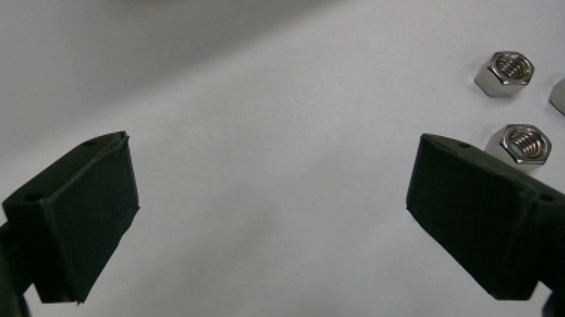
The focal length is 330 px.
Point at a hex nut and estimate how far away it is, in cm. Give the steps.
Pixel: (505, 74)
Edges: (489, 59), (521, 90)
Size in the image = sqrt((521 - 489)^2 + (90 - 59)^2) = 45 px
Physical size ≈ 2.3 cm
Distance = focal length * physical size / size in the image = 330 * 2.3 / 45 = 16.9 cm
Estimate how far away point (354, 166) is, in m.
0.16
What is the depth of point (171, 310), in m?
0.14
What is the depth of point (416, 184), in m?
0.09
